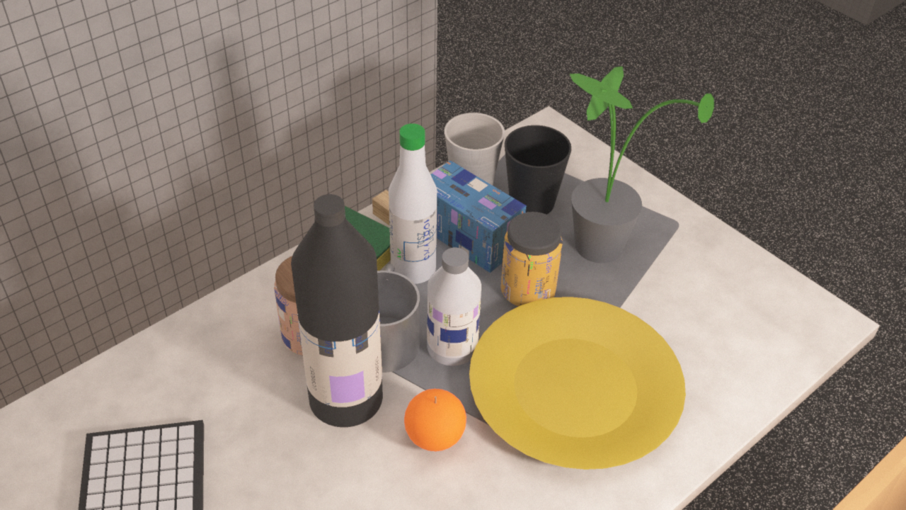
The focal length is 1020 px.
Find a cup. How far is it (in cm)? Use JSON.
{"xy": [536, 152], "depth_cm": 144.4}
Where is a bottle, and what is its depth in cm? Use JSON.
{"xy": [338, 317], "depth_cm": 104.8}
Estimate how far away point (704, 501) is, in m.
2.052
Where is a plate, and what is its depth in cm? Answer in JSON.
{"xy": [577, 383], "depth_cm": 123.0}
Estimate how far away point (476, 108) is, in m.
2.945
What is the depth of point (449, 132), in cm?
143.3
